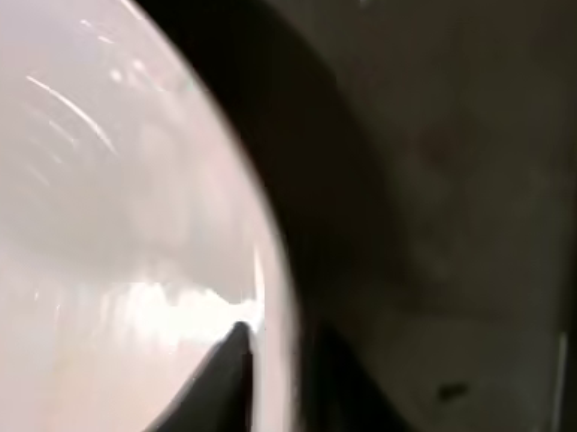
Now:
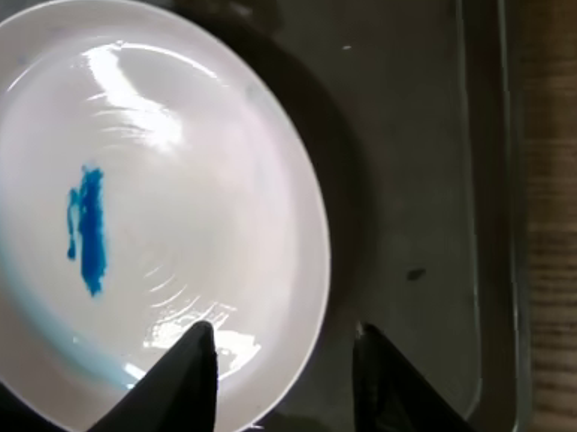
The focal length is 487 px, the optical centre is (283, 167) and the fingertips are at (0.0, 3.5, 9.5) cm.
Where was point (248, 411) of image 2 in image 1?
out of view
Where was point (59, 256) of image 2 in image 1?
out of view
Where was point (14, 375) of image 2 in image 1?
out of view
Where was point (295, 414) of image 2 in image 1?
out of view
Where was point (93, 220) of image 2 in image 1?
out of view
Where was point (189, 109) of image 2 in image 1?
[86, 96]
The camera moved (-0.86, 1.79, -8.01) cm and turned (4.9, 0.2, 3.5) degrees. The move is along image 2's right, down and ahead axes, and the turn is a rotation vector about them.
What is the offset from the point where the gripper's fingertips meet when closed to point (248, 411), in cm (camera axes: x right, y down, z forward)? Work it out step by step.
Same point in image 1: out of view, so can't triangulate
Depth ≈ 18.5 cm
Right of the camera = (x − centre x) × depth / focal length = (248 − 283) × 18.5 / 487 = -1.3 cm
Down from the camera = (y − centre y) × depth / focal length = (411 − 167) × 18.5 / 487 = 9.3 cm
Offset = (right, down, depth) − fingertips = (-1.3, 9.3, 18.5) − (0.0, 3.5, 9.5) = (-1.3, 5.8, 9.0) cm
Between the fingers? no
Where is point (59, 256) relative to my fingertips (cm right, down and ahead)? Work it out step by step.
Same point in image 1: out of view, so can't triangulate
Depth ≈ 22.1 cm
Right of the camera = (x − centre x) × depth / focal length = (59 − 283) × 22.1 / 487 = -10.2 cm
Down from the camera = (y − centre y) × depth / focal length = (256 − 167) × 22.1 / 487 = 4.0 cm
Offset = (right, down, depth) − fingertips = (-10.2, 4.0, 22.1) − (0.0, 3.5, 9.5) = (-10.2, 0.5, 12.6) cm
Between the fingers? no
